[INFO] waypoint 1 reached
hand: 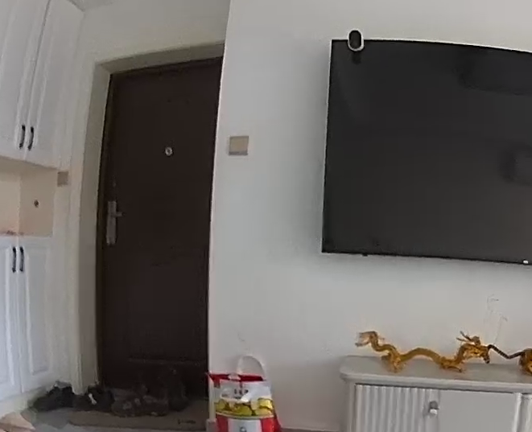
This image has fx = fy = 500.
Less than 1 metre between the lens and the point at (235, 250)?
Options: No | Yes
No
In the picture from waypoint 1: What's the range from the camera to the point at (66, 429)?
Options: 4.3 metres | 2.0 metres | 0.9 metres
2.0 metres
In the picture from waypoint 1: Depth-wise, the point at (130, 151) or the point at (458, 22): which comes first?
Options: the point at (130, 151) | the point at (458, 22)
the point at (458, 22)
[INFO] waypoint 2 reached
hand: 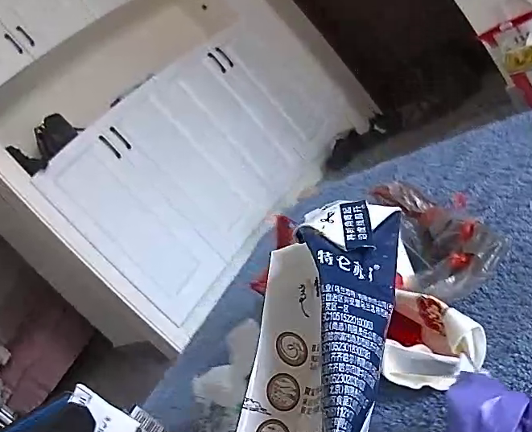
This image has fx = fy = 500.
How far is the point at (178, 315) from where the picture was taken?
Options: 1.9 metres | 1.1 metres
1.9 metres
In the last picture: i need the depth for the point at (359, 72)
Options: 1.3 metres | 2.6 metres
2.6 metres
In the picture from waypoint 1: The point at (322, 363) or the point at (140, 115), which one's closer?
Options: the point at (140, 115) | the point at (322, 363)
the point at (322, 363)
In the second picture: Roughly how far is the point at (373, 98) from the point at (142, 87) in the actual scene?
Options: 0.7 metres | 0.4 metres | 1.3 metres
1.3 metres
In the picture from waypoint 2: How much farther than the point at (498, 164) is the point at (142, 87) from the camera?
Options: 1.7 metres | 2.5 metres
1.7 metres
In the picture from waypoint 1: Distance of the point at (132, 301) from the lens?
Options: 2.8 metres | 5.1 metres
2.8 metres
